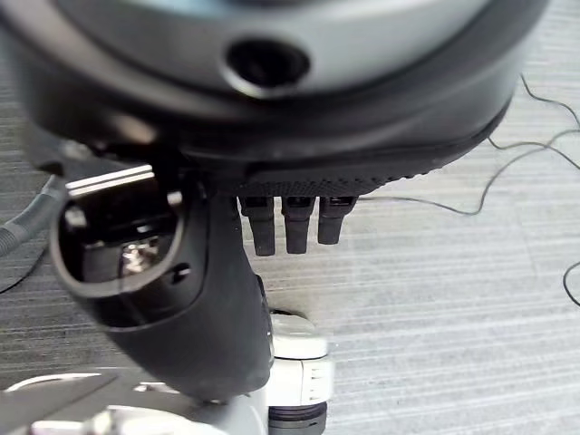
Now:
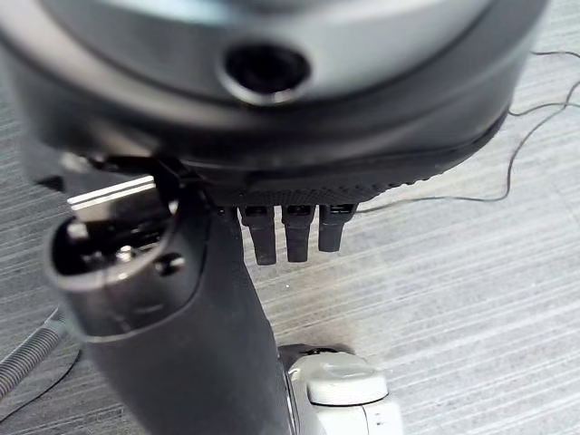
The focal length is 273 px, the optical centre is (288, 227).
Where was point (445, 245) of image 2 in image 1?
[412, 245]
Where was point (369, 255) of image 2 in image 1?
[343, 239]
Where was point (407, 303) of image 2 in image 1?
[366, 289]
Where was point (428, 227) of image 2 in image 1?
[402, 226]
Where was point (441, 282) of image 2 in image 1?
[400, 277]
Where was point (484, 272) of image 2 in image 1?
[439, 277]
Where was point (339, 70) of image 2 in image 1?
moved
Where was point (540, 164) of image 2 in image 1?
[511, 195]
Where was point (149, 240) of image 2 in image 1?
on the gripper
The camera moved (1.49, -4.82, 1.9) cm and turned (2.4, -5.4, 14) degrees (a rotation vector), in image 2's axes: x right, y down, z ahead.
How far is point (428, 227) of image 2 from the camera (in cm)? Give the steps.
Same point in image 1: (402, 226)
Lens distortion: small
Without the rotation = (402, 226) rotated by (-2.4, 5.4, -14) degrees = (431, 206)
Shift in y = 206 - 227 = -21 px
Pixels from centre = 206 - 227 = -21 px
Depth = (focal length × move down - pixels from centre × move ahead) / shift = (273 × (-4.82) - (-21) × 1.9) / (-21) = (-1315.86 - (-39.9)) / (-21) = -1275.96 / (-21) = 60.8 cm
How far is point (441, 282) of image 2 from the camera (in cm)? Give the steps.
Same point in image 1: (400, 277)
Lens distortion: small
Without the rotation = (400, 277) rotated by (-2.4, 5.4, -14) degrees = (443, 258)
Shift in y = 258 - 282 = -24 px
Pixels from centre = 258 - 227 = 31 px
Depth = (focal length × move down - pixels from centre × move ahead) / shift = (273 × (-4.82) - 31 × 1.9) / (-24) = (-1315.86 - 58.9) / (-24) = -1374.76 / (-24) = 57.3 cm
